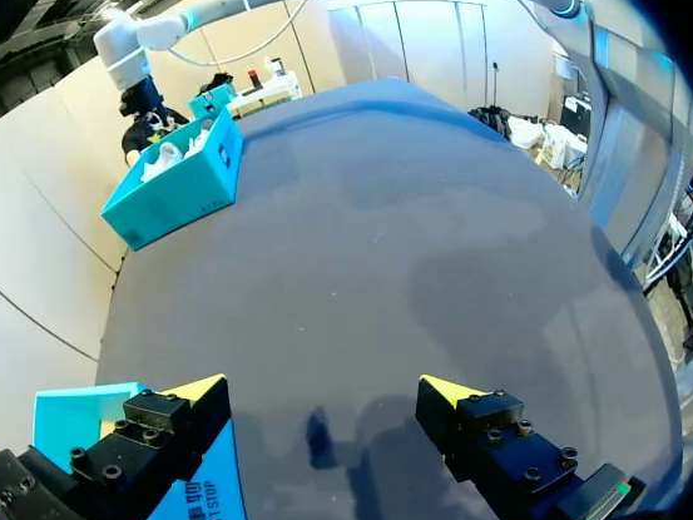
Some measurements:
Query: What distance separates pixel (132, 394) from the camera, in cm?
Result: Somewhere near 13cm.
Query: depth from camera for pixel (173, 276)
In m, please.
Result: It's roughly 0.41m from the lens.
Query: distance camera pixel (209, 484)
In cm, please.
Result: It's 15cm away.
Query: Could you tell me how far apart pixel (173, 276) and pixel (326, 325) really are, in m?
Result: approx 0.31m
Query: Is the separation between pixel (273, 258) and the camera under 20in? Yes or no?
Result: Yes.
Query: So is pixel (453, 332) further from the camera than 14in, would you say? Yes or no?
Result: No.
